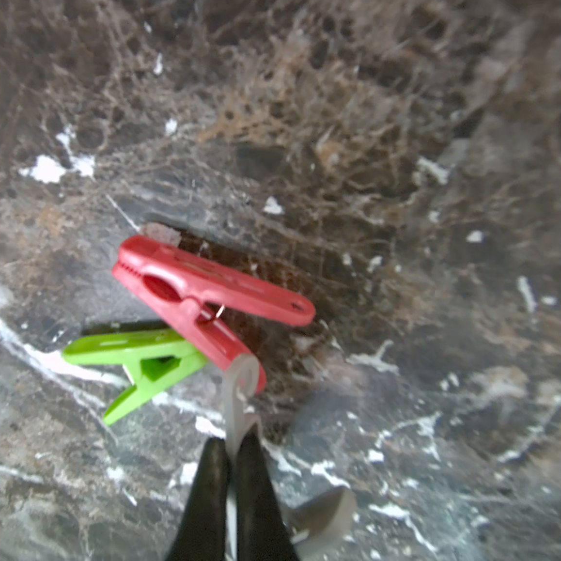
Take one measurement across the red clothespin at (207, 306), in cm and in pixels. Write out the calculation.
True size ≈ 2.3 cm
Edge pixels: (193, 344), (223, 266)
Size in pixels = √((223 − 193)² + (344 − 266)²) = 84 px
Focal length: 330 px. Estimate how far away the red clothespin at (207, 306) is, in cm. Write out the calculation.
Distance = focal length × true size / size in pixels = 330 × 2.3 / 84 = 9.0 cm
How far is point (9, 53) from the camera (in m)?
0.09
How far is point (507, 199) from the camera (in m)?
0.08
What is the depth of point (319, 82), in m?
0.08
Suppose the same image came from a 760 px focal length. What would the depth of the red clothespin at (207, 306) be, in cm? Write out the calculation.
Distance = focal length × true size / size in pixels = 760 × 2.3 / 84 = 20.8 cm
